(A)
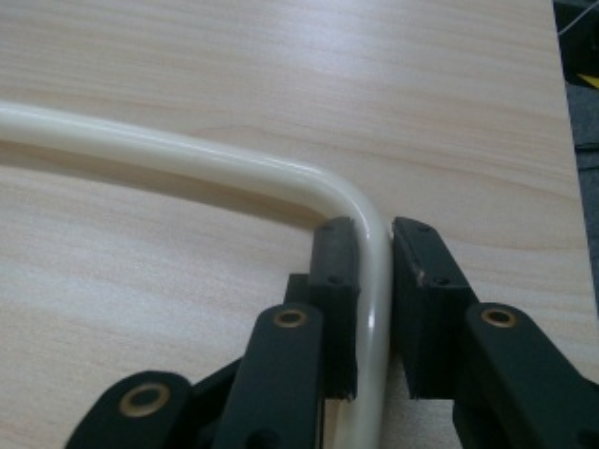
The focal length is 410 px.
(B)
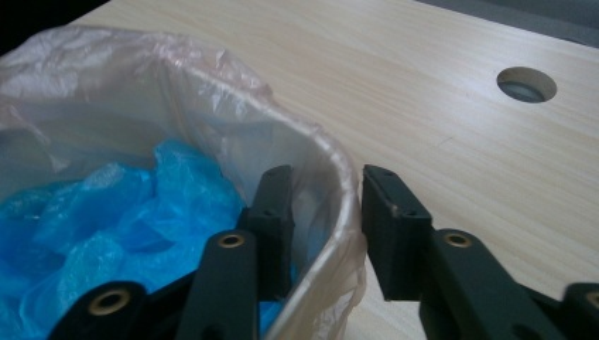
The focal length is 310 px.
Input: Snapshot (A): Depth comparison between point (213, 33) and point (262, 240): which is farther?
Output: point (213, 33)
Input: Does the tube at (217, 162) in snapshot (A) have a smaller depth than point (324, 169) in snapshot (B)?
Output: no
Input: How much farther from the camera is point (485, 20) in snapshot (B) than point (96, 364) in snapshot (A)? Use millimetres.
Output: 240
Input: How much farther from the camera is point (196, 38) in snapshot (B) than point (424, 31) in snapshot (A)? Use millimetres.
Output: 217
